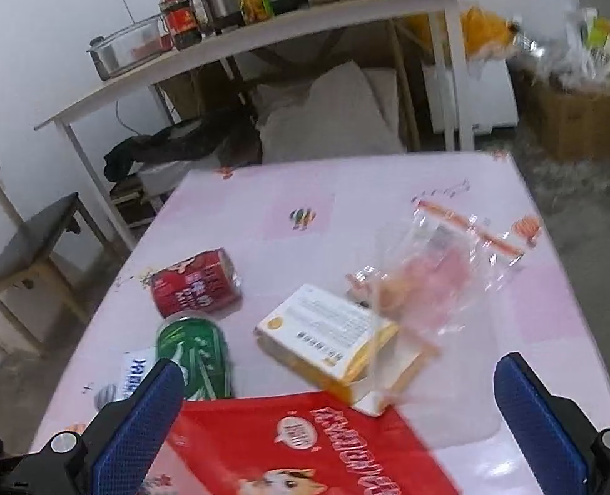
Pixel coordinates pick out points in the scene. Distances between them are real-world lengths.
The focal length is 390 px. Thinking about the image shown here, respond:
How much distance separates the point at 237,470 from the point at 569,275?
0.98m

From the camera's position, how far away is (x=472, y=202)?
45.3cm

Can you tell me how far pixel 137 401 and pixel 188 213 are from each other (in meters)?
0.61

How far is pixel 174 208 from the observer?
2.283ft

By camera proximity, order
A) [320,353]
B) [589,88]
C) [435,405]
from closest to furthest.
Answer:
[435,405], [320,353], [589,88]

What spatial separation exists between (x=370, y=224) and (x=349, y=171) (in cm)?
15.4

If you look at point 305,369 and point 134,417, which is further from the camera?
point 305,369

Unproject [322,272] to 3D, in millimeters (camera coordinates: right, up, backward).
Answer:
(20, -28, -439)

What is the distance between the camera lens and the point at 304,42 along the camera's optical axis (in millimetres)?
1594

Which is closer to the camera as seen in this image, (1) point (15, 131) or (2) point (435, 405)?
(2) point (435, 405)

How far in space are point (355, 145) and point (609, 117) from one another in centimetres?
99.3

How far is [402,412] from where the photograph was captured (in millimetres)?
278

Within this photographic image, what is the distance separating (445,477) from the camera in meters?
0.22

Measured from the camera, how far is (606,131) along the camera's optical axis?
1.07 metres

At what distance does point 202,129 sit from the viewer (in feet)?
3.69

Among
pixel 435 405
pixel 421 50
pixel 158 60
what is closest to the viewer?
pixel 435 405

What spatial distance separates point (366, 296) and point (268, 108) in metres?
1.09

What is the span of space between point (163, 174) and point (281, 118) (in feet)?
1.38

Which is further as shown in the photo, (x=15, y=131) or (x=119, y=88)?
(x=15, y=131)

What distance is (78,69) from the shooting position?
1.56m

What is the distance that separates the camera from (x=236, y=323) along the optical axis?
414 millimetres

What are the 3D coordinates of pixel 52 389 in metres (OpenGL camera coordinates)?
(-0.908, -0.490, -1.089)

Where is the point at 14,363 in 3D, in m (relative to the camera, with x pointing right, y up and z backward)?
(-1.278, -0.487, -1.270)
